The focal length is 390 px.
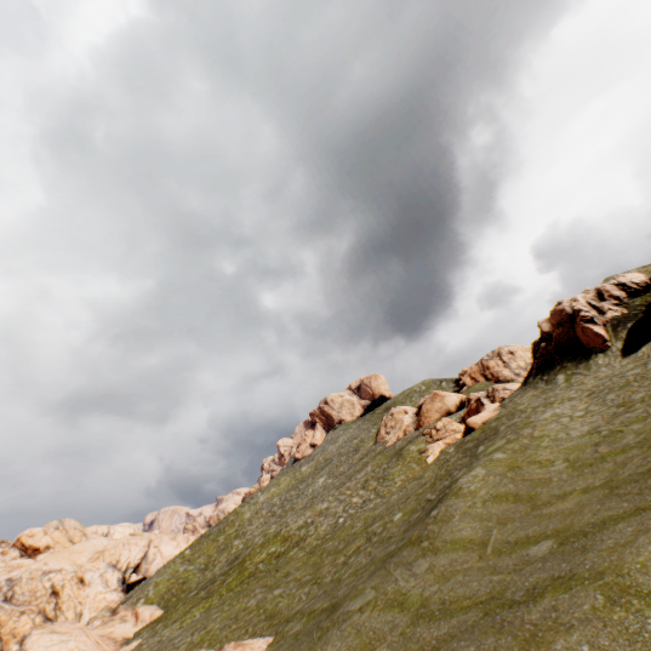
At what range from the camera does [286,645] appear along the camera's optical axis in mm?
15257

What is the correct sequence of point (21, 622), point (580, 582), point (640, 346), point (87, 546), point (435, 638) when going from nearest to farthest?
1. point (580, 582)
2. point (435, 638)
3. point (640, 346)
4. point (21, 622)
5. point (87, 546)

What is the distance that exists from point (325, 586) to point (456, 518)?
35.8 feet

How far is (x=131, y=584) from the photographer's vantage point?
72.6m

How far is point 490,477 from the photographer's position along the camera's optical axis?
1844cm

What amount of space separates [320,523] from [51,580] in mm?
49738

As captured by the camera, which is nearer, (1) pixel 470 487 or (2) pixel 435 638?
(2) pixel 435 638

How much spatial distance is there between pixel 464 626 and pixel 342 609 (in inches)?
281

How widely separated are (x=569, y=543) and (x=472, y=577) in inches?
115

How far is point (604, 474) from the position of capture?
535 inches

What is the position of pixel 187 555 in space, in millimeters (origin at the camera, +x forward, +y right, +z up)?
(71221, -25676, -42678)

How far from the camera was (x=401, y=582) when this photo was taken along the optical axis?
521 inches

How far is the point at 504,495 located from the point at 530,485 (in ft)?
3.56

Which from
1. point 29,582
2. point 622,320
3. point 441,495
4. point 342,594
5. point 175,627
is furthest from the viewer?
point 29,582

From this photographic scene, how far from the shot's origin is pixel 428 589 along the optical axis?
12.0 metres

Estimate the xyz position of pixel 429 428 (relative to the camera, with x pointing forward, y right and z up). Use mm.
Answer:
(58948, 15517, -15599)

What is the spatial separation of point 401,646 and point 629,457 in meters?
10.1

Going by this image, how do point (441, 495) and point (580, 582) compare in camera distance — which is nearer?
point (580, 582)

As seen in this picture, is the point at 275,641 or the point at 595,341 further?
the point at 595,341

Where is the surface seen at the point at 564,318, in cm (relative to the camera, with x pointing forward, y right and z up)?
(3296, 1981, 54)

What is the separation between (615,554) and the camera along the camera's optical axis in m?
7.64

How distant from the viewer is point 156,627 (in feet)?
137

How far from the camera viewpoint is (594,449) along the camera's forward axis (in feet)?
55.4
